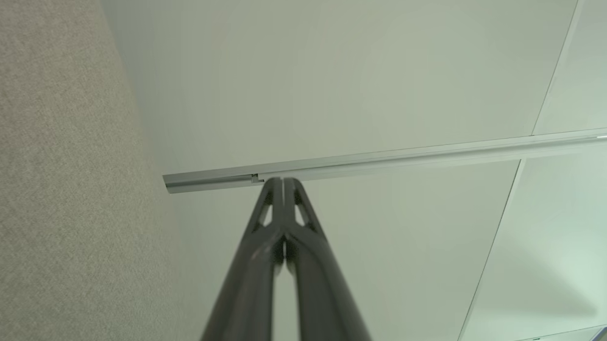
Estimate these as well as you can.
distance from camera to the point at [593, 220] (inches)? 37.3 inches or so.
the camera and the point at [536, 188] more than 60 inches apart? No
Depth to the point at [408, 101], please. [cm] The camera is 71.0 centimetres from the point at [408, 101].
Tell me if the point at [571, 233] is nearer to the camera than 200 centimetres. Yes
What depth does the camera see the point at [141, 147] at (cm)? 36.3 centimetres.
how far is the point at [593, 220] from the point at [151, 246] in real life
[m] They're about 1.255 metres apart.
